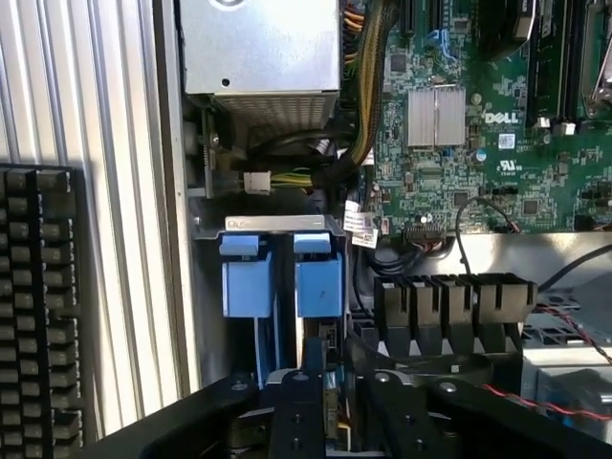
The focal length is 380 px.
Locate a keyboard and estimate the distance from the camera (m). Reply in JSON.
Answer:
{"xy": [38, 316], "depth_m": 0.307}

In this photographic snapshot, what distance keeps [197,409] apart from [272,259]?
0.093 metres

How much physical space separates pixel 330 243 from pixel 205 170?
68 millimetres

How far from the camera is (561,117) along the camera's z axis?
280mm

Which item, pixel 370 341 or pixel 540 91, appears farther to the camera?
pixel 540 91

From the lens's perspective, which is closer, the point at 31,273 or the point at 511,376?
the point at 511,376

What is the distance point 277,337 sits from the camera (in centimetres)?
21.8

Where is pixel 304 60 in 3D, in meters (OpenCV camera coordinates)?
(0.000, -0.070, 0.150)

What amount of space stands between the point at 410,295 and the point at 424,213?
0.299ft

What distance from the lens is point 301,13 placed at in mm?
148

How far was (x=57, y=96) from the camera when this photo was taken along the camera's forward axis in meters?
0.315

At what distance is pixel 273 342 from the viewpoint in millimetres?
221

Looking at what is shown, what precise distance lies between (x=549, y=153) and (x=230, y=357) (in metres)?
0.288

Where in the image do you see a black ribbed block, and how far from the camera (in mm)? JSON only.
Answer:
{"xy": [449, 306], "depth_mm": 241}

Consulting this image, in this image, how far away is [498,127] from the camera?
0.297 m

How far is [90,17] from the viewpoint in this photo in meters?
0.307

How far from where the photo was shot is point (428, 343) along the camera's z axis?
0.783ft

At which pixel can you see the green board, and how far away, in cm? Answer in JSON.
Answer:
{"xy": [459, 143], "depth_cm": 29.0}

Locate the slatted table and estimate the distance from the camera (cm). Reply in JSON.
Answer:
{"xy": [125, 191], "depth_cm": 32.8}

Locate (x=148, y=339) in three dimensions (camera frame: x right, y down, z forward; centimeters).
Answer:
(-14.7, 9.9, 35.1)

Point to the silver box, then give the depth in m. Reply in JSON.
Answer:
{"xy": [263, 43], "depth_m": 0.149}

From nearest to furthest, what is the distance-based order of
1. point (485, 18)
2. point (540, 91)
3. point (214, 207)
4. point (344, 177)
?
point (214, 207) < point (344, 177) < point (485, 18) < point (540, 91)
